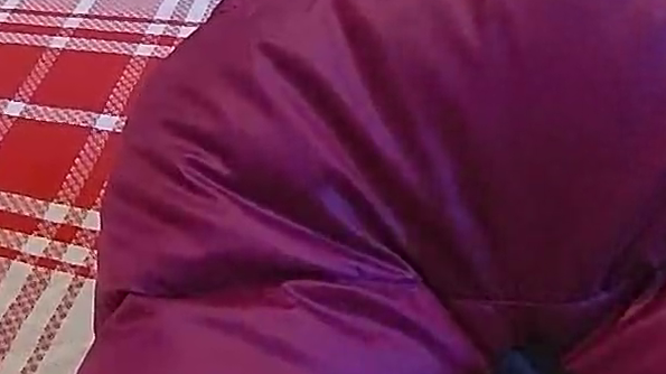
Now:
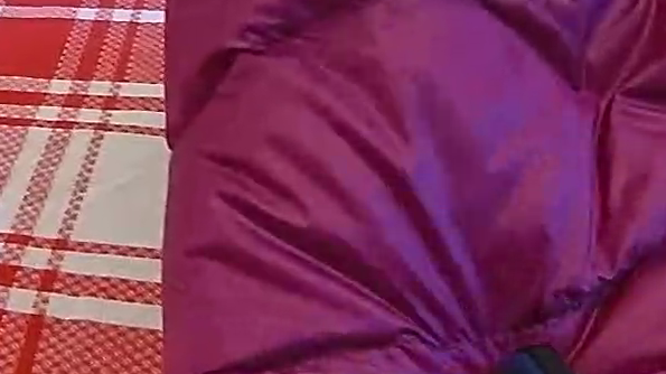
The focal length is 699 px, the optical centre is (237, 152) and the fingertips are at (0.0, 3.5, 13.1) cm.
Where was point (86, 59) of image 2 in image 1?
[91, 182]
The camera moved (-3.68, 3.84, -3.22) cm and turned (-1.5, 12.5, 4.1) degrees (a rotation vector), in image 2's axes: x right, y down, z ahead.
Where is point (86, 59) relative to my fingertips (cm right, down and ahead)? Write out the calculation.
Same point in image 1: (91, 182)
Lens distortion: small
Corrected for the turn = (91, 182) rotated by (1.5, -12.5, -4.1) degrees = (-76, 182)
Parallax in x = -76 - 86 = -162 px
Pixels from centre = -76 - 237 = -313 px
Depth = (focal length · move right - pixels from centre · move ahead) / parallax = (699 · (-3.68) - (-313) · (-3.22)) / (-162) = (-2572.32 - 1007.86) / (-162) = -3580.18 / (-162) = 22.1 cm
Right of the camera = (x - centre x) · depth / focal length = (86 - 237) · 22.1 / 699 = -4.8 cm
Down from the camera = (y - centre y) · depth / focal length = (59 - 152) · 22.1 / 699 = -2.9 cm
Offset = (right, down, depth) - fingertips = (-4.8, -2.9, 22.1) - (0.0, 3.5, 13.1) = (-4.8, -6.4, 9.0) cm
If I closed now, would that point be between the fingertips? no
